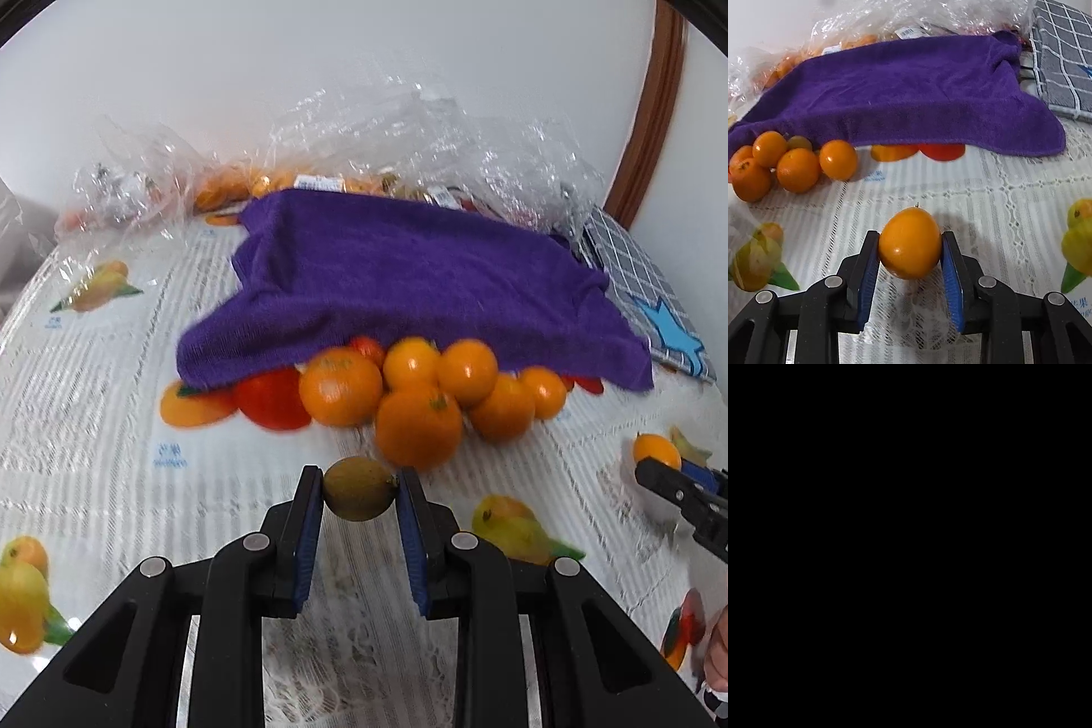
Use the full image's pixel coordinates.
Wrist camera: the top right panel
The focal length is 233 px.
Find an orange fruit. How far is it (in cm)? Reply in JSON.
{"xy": [909, 242], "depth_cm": 10.0}
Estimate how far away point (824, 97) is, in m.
0.29
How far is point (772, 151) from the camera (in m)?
0.17
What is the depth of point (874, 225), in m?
0.15
